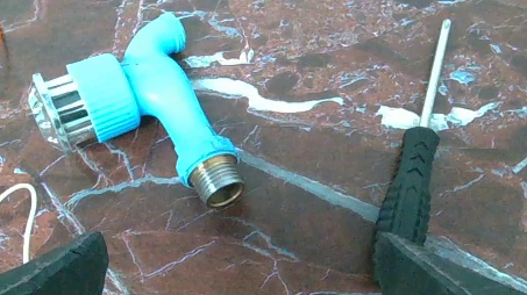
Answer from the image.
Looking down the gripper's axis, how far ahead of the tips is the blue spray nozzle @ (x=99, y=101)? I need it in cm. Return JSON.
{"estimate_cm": 7.2}
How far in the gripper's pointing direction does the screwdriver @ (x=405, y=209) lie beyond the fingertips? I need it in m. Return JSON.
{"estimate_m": 0.030}
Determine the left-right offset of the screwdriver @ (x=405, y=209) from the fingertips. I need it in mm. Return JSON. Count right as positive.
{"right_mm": 71}
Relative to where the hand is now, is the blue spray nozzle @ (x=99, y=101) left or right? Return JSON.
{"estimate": "left"}
